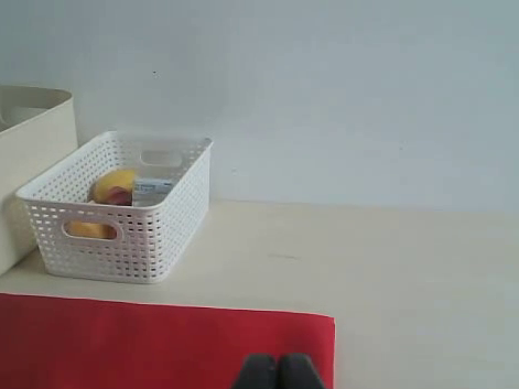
Looking at the white basket seen at (154, 234), how wide is it (centimetres)?
21.2
